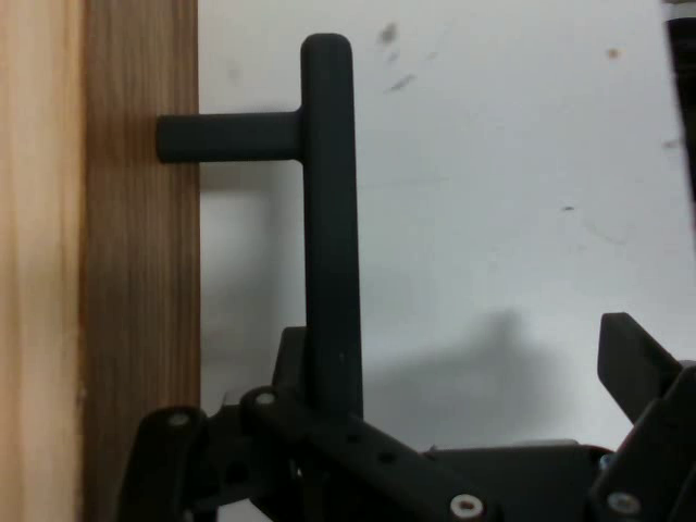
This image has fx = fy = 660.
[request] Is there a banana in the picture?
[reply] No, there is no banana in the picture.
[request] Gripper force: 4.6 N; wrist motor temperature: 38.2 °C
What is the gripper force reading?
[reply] The gripper force reading is 4.6 N.
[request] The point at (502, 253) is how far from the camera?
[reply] 23.9 cm
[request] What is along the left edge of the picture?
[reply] A wooden surface
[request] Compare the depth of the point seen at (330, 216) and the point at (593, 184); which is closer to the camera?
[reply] The point seen at (330, 216)
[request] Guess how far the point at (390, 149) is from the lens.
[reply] 24.3 cm
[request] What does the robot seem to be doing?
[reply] Reaching for or gripping a handle
